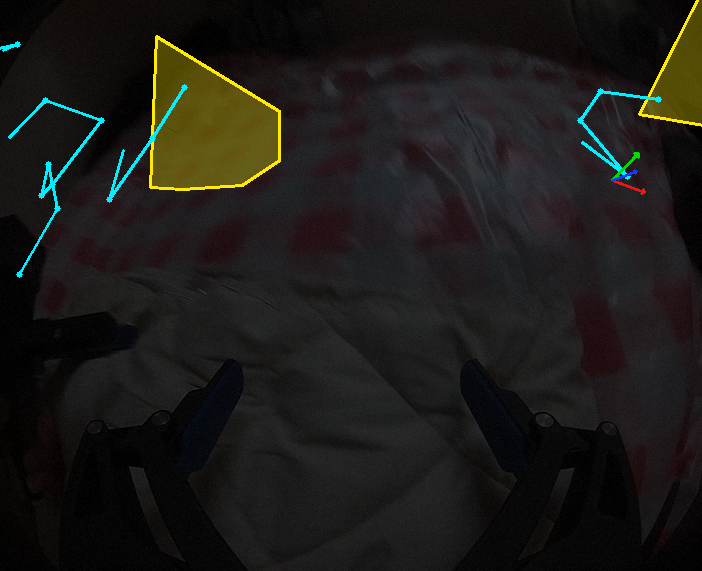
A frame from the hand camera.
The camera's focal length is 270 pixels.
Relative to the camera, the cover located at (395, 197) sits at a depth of 8.8in.
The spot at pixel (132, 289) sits 8.5in from the camera.
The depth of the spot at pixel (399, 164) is 9.9in.
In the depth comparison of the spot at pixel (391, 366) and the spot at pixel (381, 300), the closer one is the spot at pixel (391, 366).
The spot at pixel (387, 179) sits 9.5in from the camera.
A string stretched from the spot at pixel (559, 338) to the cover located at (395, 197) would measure 6.8in.
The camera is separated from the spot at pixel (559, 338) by 5.1in.
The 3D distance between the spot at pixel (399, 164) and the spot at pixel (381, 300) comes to 6.3in.
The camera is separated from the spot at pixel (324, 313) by 6.7in.
